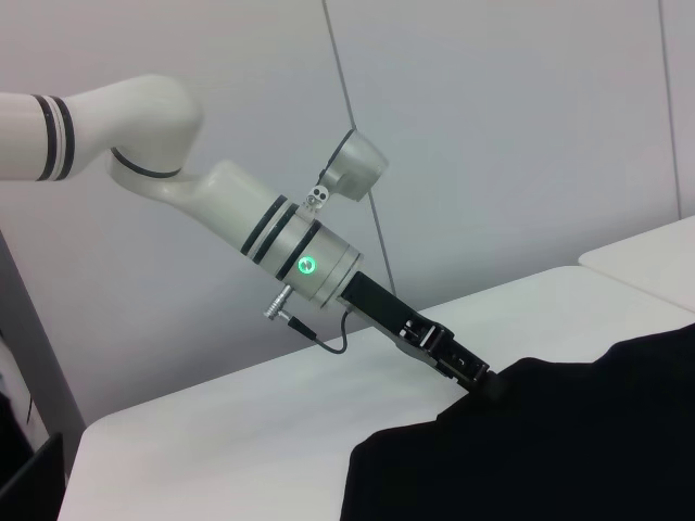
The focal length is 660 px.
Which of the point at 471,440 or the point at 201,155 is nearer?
the point at 471,440

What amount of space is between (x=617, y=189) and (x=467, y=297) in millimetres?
247

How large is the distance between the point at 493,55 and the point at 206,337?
0.46 m

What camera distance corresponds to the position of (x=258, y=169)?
74.1 cm

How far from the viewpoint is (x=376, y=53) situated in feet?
2.38

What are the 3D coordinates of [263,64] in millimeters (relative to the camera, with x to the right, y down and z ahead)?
(-97, -211, 706)

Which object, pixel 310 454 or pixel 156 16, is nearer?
pixel 310 454

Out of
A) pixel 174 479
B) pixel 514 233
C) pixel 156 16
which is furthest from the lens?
pixel 514 233

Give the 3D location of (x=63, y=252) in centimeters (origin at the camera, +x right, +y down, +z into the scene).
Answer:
(-31.5, -1.1, 71.9)

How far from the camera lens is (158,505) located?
529 millimetres

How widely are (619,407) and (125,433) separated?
0.46 meters

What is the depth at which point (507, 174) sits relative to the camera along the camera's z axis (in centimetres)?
80.0

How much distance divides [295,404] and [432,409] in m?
0.14

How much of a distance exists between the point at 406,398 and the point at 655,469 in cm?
22.0

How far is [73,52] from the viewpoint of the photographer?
0.67 meters

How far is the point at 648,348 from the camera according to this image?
56.0 cm

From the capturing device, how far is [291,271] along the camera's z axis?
0.49 m

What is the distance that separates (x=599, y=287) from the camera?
71.1 centimetres

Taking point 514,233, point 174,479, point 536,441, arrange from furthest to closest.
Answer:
point 514,233 > point 174,479 > point 536,441

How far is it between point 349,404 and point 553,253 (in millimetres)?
380

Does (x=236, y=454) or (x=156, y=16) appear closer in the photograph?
(x=236, y=454)

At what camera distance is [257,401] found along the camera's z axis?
65.8cm

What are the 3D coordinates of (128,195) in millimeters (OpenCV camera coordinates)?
(-243, -72, 715)
